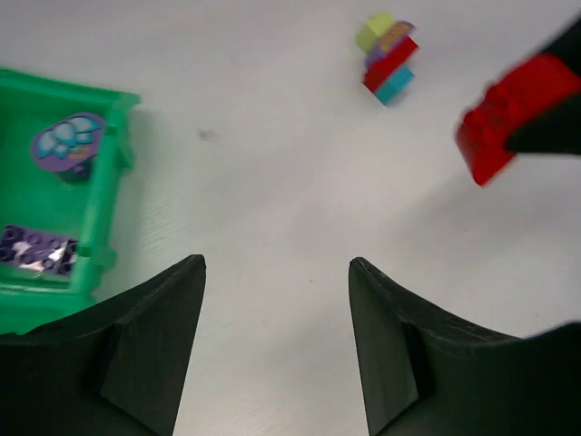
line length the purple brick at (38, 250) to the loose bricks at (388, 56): 14.9 inches
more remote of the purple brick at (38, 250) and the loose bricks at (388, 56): the loose bricks
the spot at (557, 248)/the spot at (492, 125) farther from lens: the spot at (557, 248)
